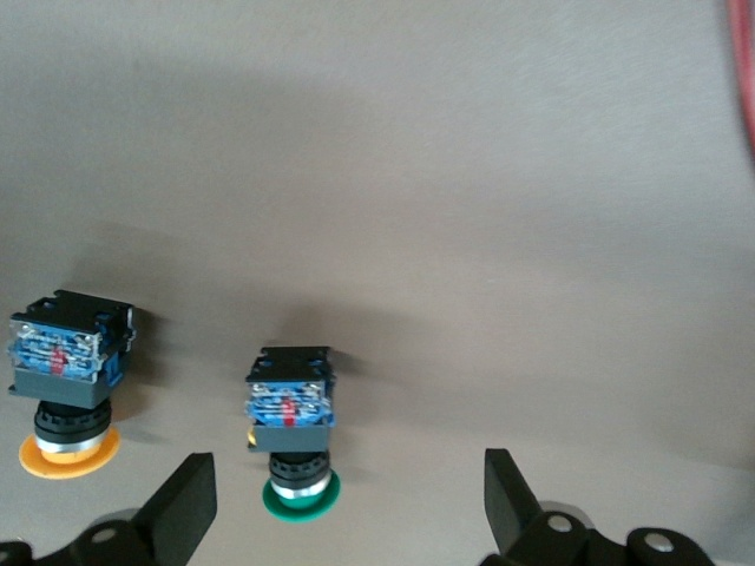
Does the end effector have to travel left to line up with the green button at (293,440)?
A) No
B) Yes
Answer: B) Yes
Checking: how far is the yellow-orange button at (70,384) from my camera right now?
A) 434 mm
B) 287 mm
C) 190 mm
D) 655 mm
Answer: C) 190 mm
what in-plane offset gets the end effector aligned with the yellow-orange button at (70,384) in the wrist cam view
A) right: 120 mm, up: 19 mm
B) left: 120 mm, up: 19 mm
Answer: B) left: 120 mm, up: 19 mm
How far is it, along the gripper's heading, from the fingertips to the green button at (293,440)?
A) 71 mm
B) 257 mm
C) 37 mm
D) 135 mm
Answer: C) 37 mm
